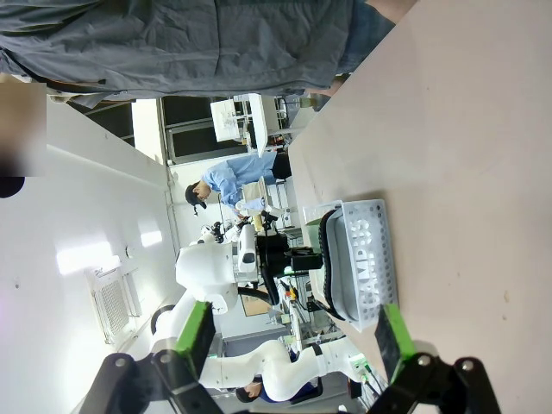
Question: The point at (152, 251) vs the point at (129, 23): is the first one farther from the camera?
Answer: Yes

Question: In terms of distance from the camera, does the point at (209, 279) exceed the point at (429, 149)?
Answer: Yes

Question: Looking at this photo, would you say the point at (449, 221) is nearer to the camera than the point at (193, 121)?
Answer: Yes

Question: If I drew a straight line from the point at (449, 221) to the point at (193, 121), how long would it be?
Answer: 514.1 cm

